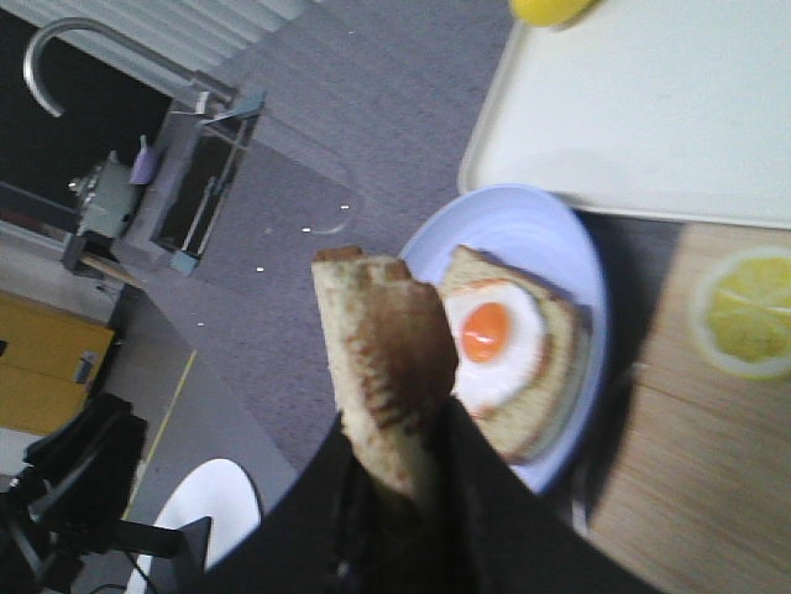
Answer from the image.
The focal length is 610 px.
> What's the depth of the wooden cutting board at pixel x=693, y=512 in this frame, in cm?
~25.1 centimeters.
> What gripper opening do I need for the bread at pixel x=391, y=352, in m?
~0.020 meters.
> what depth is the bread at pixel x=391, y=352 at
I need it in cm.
~9.3 centimeters.
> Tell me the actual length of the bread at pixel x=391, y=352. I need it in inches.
~1.7 inches.
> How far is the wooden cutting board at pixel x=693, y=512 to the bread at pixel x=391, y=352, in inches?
~8.6 inches.
